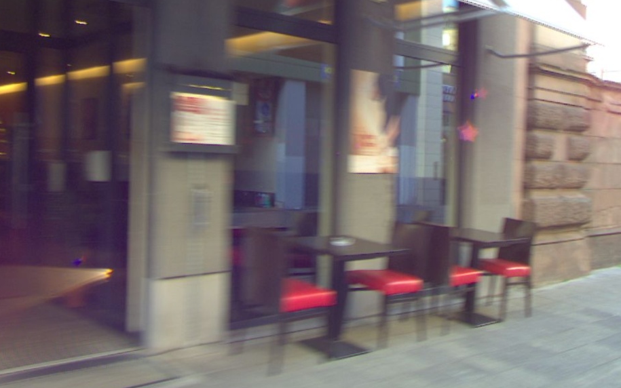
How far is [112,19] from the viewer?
213 inches

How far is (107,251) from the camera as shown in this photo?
18.1 ft

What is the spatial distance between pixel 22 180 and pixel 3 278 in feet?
3.37

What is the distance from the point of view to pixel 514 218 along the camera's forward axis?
6.67 metres

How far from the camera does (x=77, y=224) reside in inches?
224

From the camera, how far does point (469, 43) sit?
682 centimetres

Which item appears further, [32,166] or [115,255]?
[32,166]

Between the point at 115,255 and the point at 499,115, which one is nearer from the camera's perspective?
the point at 115,255

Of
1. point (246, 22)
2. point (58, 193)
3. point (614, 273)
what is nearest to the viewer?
point (246, 22)

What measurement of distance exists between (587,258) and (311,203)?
4.12 metres

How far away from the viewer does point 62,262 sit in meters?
5.95

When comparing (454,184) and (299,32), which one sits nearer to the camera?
(299,32)

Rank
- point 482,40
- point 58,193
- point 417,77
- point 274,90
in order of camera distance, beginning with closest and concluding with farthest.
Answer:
1. point 58,193
2. point 482,40
3. point 417,77
4. point 274,90

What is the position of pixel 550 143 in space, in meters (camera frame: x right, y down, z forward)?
(2.73, -0.56, 7.84)

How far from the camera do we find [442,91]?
295 inches

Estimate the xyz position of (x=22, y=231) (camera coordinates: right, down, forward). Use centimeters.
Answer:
(-259, 32, 594)

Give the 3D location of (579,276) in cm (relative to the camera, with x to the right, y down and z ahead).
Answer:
(325, 95, 839)

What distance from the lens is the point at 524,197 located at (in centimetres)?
781

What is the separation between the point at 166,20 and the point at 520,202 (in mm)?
4921

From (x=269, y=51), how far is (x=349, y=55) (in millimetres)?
4311

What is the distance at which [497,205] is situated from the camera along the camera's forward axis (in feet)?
23.3

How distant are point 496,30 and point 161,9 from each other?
12.8 ft

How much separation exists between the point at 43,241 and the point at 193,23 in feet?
8.52
